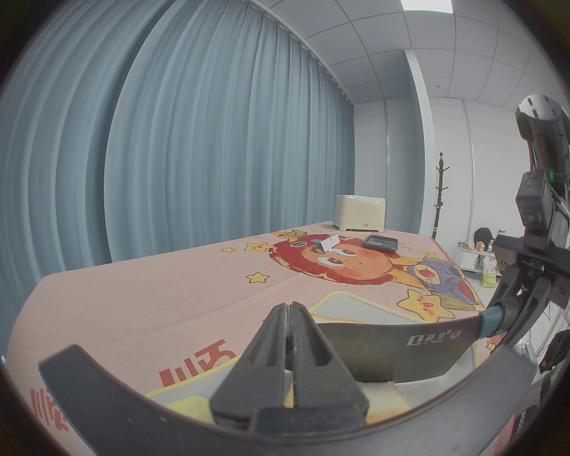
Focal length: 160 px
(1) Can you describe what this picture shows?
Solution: A wide-angle view from a gripper shows a table with a pink cartoon-patterned cover, a knife held by another robot arm on the right, and long curtains behind.
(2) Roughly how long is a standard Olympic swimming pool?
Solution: An Olympic swimming pool is 50 metres long.
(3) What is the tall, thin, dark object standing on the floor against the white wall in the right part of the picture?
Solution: It is a coat stand.
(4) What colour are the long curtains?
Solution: The curtains are greyish blue.
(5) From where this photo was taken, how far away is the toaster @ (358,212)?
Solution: Close to 64.7 centimetres.
